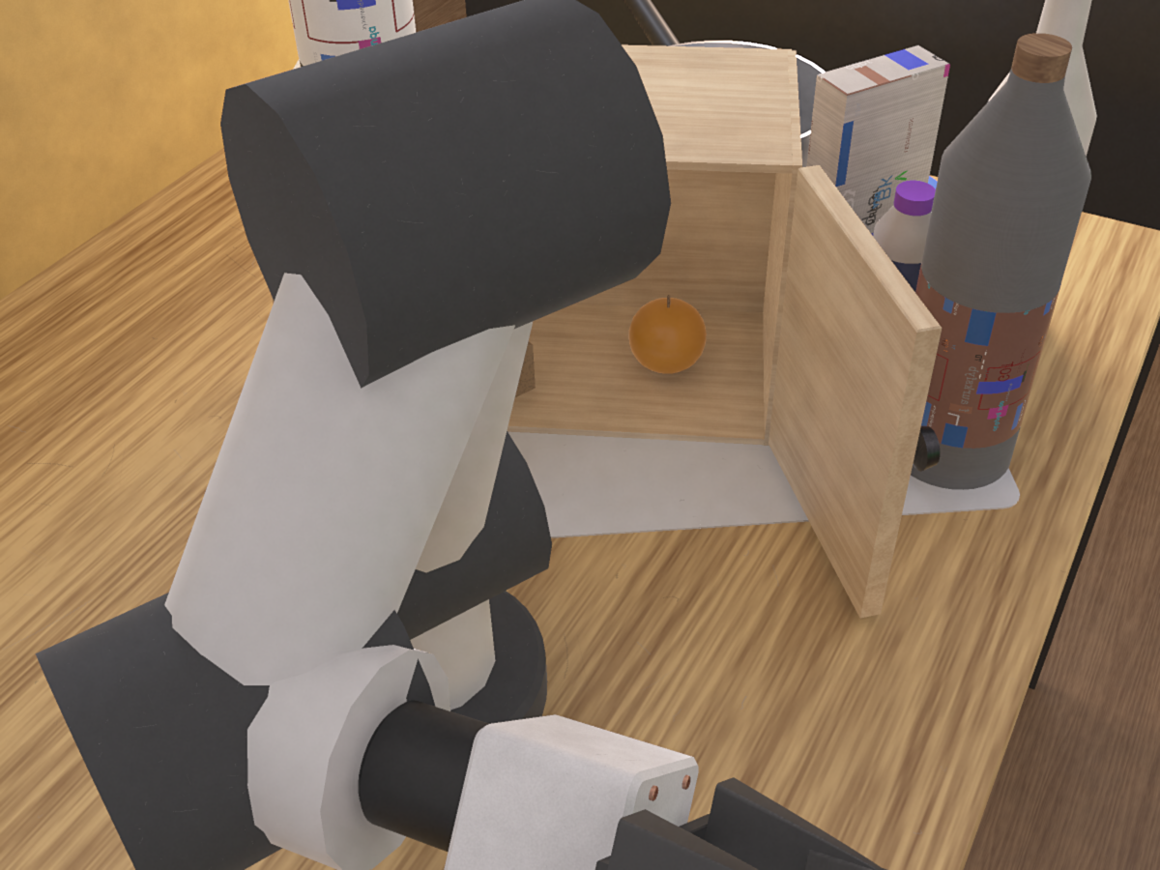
> In this image, is the box at pixel (x=878, y=127) over 240 cm away from the camera?
No
> Find the distance between the spot at pixel (x=53, y=570) and the camera. Give it in cm.
86.1 cm
> Not the pixel distance, the real one: how far is the box at pixel (x=878, y=127) from the spot at pixel (x=650, y=863) (cm)?
76.2 cm
> Which is the closer of the two, the spot at pixel (x=759, y=320) or the bottle at pixel (x=1000, y=261)?
The bottle at pixel (x=1000, y=261)
